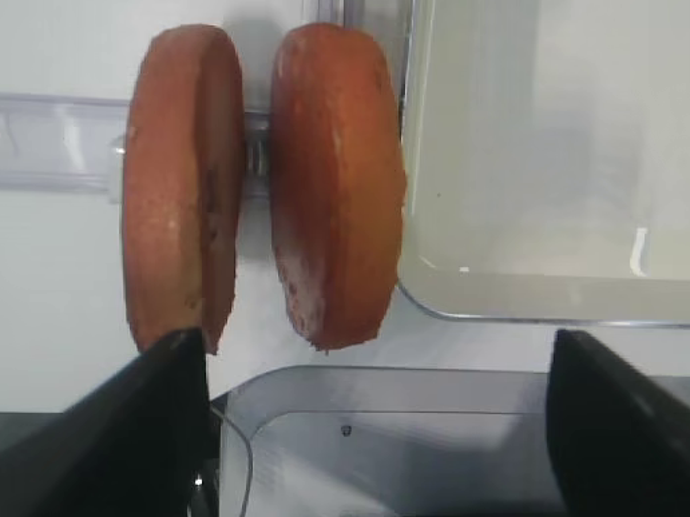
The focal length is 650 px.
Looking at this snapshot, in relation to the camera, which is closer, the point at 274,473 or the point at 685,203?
the point at 685,203

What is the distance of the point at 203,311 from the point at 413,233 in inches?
4.61

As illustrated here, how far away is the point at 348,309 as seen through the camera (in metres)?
0.167

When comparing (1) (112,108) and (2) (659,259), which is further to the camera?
(2) (659,259)

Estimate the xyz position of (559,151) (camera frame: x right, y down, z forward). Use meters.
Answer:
(0.084, -0.042, 0.250)

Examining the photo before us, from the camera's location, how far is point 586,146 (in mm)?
250

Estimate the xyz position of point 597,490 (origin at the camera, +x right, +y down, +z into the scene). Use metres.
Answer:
(0.037, 0.034, 0.099)

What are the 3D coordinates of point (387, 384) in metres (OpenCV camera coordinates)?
(0.033, 0.098, 0.523)

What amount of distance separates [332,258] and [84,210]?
0.427 feet

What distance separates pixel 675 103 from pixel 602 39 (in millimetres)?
40

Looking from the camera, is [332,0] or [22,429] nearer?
[332,0]

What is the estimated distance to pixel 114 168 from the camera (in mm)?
237

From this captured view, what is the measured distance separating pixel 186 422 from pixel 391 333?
0.172 metres

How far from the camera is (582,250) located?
0.266 m

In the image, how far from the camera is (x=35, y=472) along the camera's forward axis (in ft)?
0.251

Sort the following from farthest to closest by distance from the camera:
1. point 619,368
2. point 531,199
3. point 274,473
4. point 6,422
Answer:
point 274,473
point 6,422
point 531,199
point 619,368

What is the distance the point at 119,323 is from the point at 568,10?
209mm

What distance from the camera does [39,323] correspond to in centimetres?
26.6

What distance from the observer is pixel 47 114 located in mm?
236

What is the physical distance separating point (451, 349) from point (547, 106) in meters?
0.109

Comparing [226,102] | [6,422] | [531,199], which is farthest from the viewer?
[6,422]

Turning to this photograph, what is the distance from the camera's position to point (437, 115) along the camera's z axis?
0.243 metres

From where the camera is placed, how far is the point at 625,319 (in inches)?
9.91
